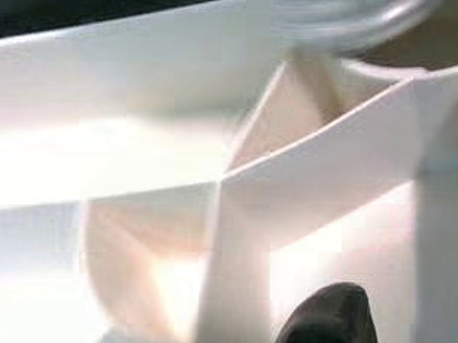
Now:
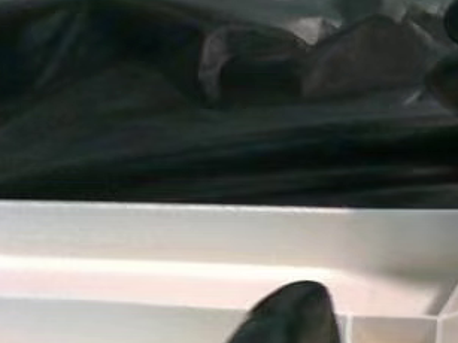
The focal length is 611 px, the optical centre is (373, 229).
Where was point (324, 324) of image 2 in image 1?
on the gripper
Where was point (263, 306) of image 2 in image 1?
on the gripper
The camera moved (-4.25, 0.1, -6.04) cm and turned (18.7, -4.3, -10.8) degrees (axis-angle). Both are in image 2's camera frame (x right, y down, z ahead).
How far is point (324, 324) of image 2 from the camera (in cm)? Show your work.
Match in image 1: it moves with the camera, so can't triangulate
Estimated depth ≈ 8.8 cm
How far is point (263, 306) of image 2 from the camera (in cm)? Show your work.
Match in image 1: it moves with the camera, so can't triangulate
Estimated depth ≈ 8.7 cm
